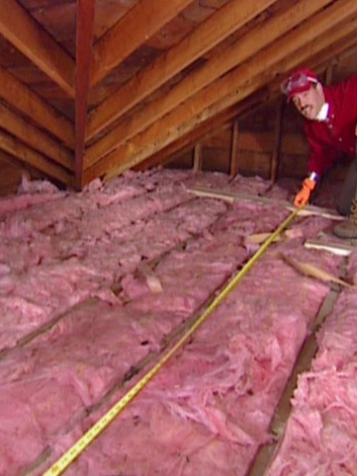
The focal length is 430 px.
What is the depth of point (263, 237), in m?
2.46
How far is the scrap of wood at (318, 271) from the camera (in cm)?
201.0
